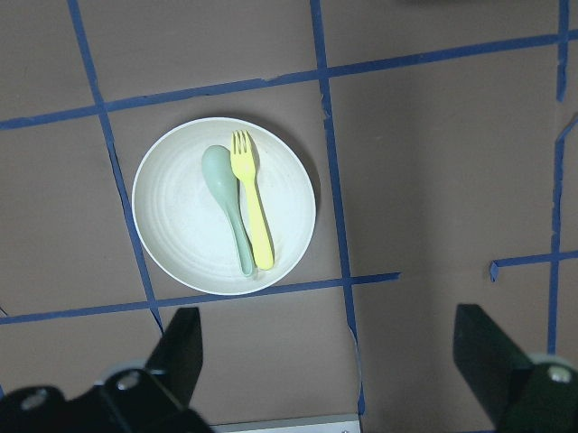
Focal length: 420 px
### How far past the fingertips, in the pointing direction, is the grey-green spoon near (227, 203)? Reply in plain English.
0.304 m more.

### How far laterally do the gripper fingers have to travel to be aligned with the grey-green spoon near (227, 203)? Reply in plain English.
Something like 0.094 m left.

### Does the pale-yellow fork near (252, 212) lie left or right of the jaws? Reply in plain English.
Left.

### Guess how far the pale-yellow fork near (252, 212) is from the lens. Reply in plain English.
Approximately 0.464 m.

